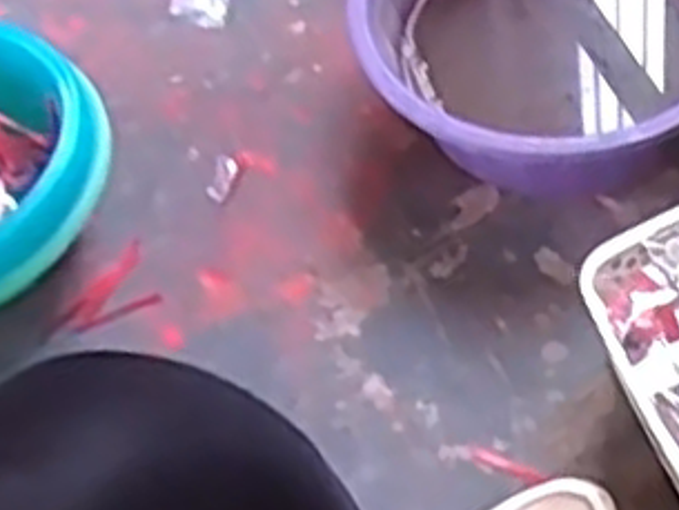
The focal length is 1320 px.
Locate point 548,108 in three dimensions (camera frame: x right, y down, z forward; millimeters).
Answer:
(153, -108, 965)

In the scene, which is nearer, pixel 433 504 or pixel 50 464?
pixel 50 464

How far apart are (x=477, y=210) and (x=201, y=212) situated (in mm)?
208

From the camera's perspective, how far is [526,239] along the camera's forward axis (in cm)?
95.2

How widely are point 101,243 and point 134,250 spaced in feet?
0.115

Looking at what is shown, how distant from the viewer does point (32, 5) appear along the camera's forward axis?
3.918ft

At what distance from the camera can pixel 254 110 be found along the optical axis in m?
1.075

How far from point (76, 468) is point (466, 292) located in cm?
59.1

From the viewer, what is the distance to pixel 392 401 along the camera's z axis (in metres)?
0.911

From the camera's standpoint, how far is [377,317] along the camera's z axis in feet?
3.137

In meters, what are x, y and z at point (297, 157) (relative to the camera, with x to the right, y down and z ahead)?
(-0.030, -0.075, 1.034)

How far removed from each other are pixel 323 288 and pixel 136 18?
324 mm

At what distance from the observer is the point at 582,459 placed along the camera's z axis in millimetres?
850

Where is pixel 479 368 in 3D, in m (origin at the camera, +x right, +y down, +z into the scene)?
(0.097, 0.078, 0.920)

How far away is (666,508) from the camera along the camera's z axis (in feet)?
2.695

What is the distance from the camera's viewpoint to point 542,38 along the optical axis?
101.3 centimetres

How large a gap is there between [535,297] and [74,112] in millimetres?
353

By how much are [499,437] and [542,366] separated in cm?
6.1

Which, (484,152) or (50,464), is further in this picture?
(484,152)

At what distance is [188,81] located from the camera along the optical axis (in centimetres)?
109.3
